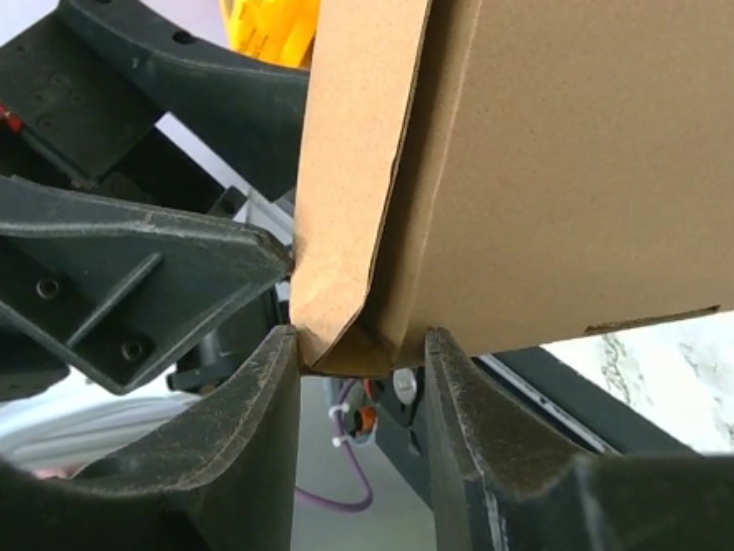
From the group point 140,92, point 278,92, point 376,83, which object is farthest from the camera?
point 140,92

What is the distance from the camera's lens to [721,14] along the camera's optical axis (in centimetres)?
14.5

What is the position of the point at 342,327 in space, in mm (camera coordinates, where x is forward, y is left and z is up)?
(147, 5, -12)

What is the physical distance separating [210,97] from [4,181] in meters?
0.073

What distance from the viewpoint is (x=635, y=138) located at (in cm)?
15.1

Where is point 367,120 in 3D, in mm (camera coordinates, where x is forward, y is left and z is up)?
(137, 0, 33)

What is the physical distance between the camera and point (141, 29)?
0.220 m

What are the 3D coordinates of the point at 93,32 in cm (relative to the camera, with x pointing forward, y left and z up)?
(22.0, 9.2, 8.2)

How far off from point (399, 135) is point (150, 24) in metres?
0.137

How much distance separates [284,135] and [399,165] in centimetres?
9.0

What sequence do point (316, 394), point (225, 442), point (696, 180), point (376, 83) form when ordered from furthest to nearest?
1. point (316, 394)
2. point (696, 180)
3. point (376, 83)
4. point (225, 442)

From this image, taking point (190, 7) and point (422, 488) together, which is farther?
point (190, 7)

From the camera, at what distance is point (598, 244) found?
0.163 metres

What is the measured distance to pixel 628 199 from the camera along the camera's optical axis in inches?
6.31

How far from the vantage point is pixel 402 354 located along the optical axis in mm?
153

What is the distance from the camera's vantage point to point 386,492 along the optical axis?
1.736 feet

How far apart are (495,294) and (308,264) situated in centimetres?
4.6

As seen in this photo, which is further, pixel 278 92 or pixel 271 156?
pixel 271 156

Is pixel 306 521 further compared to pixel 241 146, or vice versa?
pixel 306 521

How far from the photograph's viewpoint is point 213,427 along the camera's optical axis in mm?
91

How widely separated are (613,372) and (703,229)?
15.2 cm

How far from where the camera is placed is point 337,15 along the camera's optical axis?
0.142 meters

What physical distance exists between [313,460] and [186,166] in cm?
46.2
